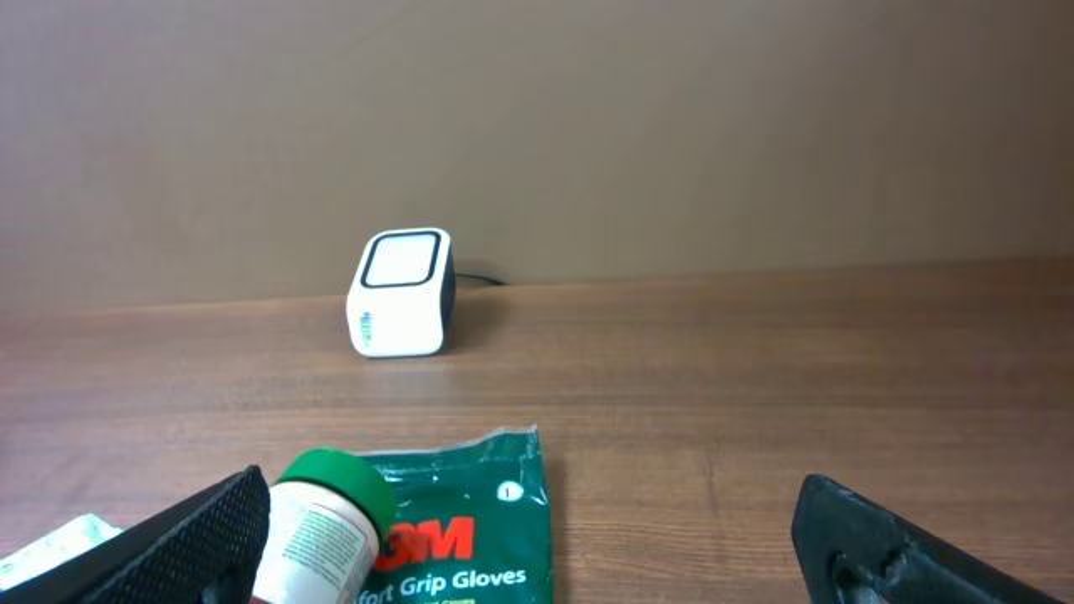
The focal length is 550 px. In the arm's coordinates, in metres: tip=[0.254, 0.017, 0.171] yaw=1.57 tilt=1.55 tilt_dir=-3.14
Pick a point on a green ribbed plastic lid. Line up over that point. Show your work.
Green ribbed plastic lid: pixel (338, 470)
Where the gripper would land: below the image
Gap right in the image: about -0.113 m
Gap up in the image: about 0.145 m
Image right, in the arm's axes = (cos(yaw), sin(yaw)) = (cos(1.57), sin(1.57)) = (0.001, 1.000)
Image up, in the arm's axes = (-sin(yaw), cos(yaw)) = (-1.000, 0.001)
Move = gap right * image right + gap up * image up = -0.113 * (0.001, 1.000) + 0.145 * (-1.000, 0.001) = (-0.145, -0.113) m
New position = tip + move = (0.254, 0.017) + (-0.145, -0.113) = (0.109, -0.096) m
Distance to move = sqrt((-0.145)^2 + (-0.113)^2) = 0.184 m
Already lined up (within 0.02 m)? 0.184 >= 0.02, so no
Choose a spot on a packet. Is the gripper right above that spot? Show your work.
Packet: pixel (467, 547)
Where the gripper would land: below the image
Gap right in the image: about -0.051 m
Gap up in the image: about 0.136 m
Image right, in the arm's axes = (cos(yaw), sin(yaw)) = (cos(1.57), sin(1.57)) = (0.001, 1.000)
Image up, in the arm's axes = (-sin(yaw), cos(yaw)) = (-1.000, 0.001)
Move = gap right * image right + gap up * image up = -0.051 * (0.001, 1.000) + 0.136 * (-1.000, 0.001) = (-0.136, -0.051) m
New position = tip + move = (0.254, 0.017) + (-0.136, -0.051) = (0.118, -0.034) m
Distance to move = sqrt((-0.136)^2 + (-0.051)^2) = 0.145 m
Lined up (within 0.02 m)? 0.145 >= 0.02, so no
